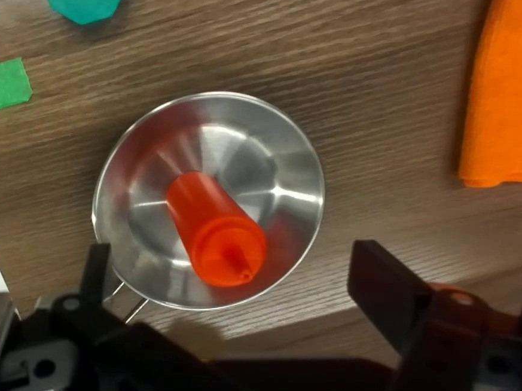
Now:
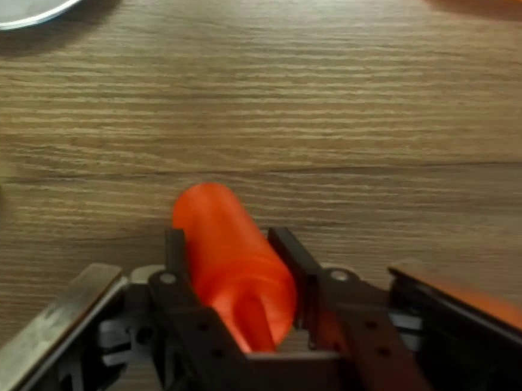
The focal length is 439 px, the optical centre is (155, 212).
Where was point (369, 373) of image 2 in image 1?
on the gripper
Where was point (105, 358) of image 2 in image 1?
on the gripper
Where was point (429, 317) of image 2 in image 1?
on the gripper
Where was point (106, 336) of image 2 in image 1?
on the gripper
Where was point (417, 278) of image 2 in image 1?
on the gripper
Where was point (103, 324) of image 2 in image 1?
on the gripper
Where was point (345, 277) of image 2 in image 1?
on the gripper
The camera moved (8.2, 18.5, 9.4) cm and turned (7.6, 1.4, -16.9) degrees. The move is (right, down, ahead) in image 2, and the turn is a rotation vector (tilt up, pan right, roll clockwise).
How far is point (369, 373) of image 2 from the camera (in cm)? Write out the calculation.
Match in image 1: it moves with the camera, so can't triangulate
Depth: about 8.0 cm
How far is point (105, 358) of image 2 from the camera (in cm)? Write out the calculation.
Match in image 1: it moves with the camera, so can't triangulate
Depth: about 11.7 cm
